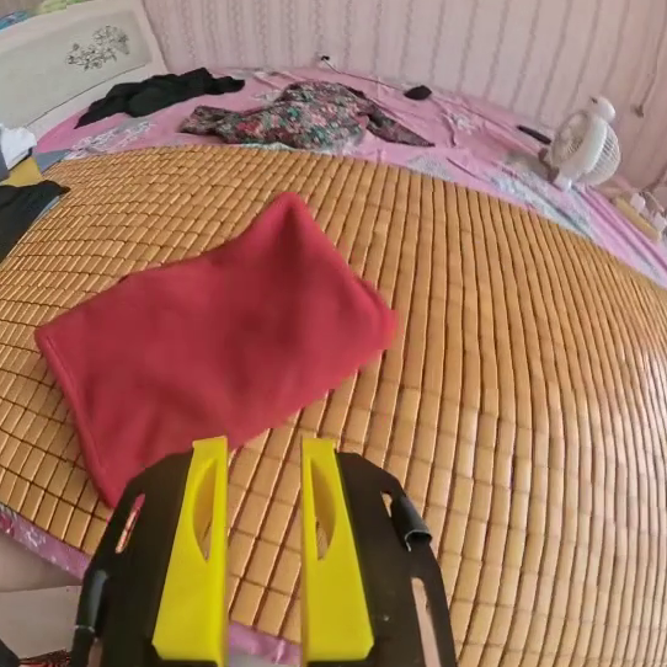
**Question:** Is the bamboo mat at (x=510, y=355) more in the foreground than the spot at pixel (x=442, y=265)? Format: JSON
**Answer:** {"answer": true}

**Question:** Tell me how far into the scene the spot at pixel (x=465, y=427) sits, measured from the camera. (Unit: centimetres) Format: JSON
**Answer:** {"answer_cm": 38.9}

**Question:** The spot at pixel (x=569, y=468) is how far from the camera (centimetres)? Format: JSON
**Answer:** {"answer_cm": 37.3}

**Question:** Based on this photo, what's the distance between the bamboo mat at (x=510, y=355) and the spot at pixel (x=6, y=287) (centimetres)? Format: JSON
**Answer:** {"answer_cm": 88.0}

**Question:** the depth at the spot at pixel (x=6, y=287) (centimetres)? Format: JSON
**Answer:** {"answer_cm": 49.0}

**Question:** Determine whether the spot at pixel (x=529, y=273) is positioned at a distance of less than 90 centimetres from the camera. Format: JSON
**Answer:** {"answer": true}

